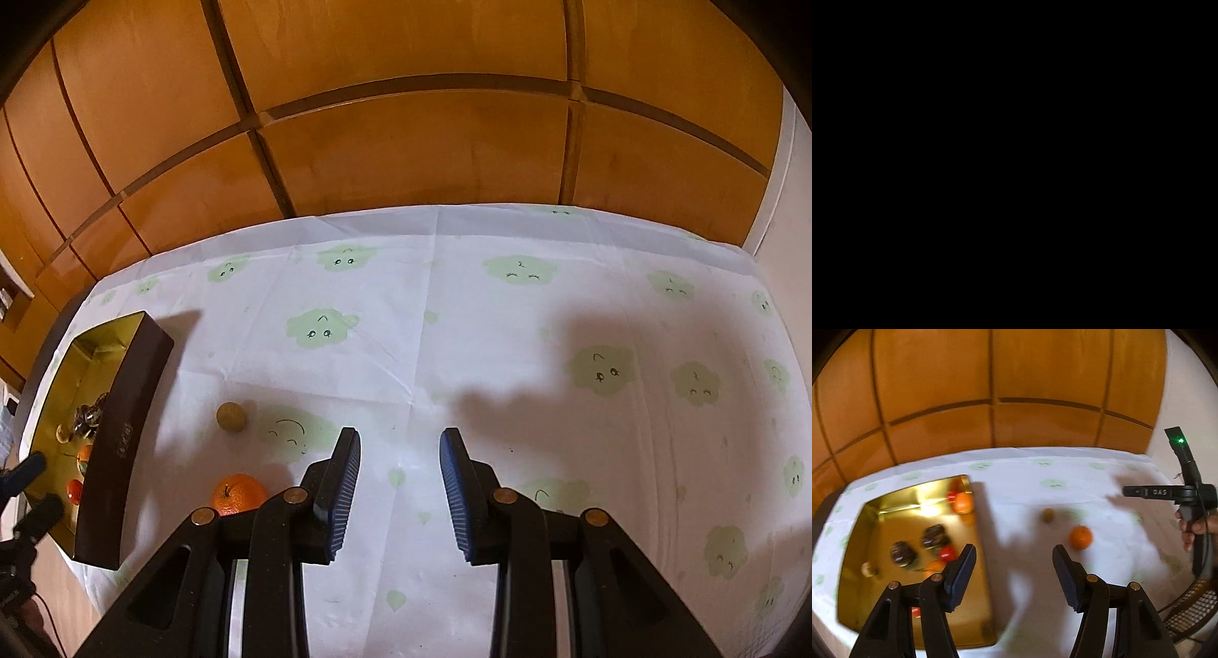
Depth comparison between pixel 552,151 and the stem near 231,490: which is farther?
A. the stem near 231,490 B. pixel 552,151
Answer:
B.
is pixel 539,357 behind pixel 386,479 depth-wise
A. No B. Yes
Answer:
B.
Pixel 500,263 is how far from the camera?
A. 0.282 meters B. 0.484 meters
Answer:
A.
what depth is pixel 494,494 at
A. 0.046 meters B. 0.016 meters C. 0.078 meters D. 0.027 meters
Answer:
C.
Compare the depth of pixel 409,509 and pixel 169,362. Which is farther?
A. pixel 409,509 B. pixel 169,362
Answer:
B.
